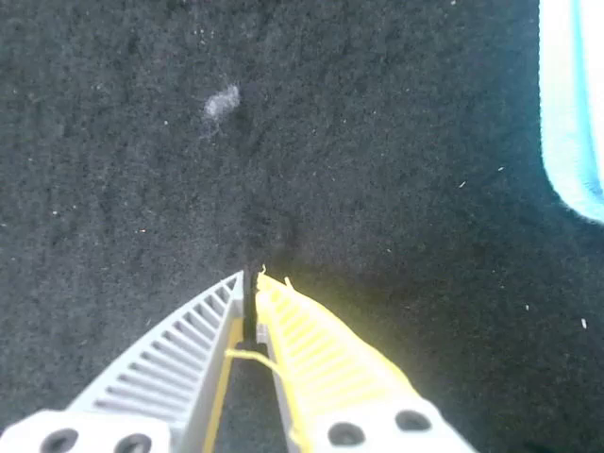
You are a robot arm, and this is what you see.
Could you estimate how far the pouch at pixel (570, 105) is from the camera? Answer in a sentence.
The distance from the camera to the pouch at pixel (570, 105) is 13.6 cm.
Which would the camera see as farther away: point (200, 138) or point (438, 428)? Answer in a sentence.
Comparing point (438, 428) and point (200, 138), the more distant object is point (200, 138).
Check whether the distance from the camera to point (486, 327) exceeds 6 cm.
yep
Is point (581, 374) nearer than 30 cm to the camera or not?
yep
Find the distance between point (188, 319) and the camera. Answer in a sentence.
Along the camera's viewing axis, point (188, 319) is 10.6 cm out.
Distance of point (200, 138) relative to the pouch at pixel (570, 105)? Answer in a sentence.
The segment joining the pouch at pixel (570, 105) and point (200, 138) has a length of 11.9 cm.
